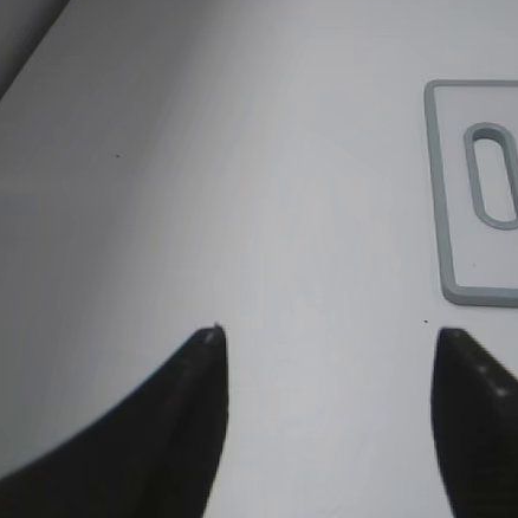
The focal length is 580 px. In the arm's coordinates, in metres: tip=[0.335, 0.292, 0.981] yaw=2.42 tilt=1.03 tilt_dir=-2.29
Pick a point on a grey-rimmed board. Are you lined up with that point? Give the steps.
Grey-rimmed board: at (458, 187)
Spot straight below the gripper: below the picture
Error right in the picture: about 0.101 m
Error up in the picture: about 0.246 m
Picture right, in the arm's axes = (cos(yaw), sin(yaw)) = (cos(2.42), sin(2.42)) = (-0.751, 0.661)
Picture up, in the arm's axes = (-sin(yaw), cos(yaw)) = (-0.661, -0.751)
Move = error right * picture right + error up * picture up = 0.101 * (-0.751, 0.661) + 0.246 * (-0.661, -0.751) = (-0.238, -0.118) m
Goal = tip + move = (0.335, 0.292) + (-0.238, -0.118) = (0.097, 0.174) m
Length of the move = sqrt((-0.238)^2 + (-0.118)^2) = 0.266 m
Lined up (within 0.02 m)? 0.266 >= 0.02, so no
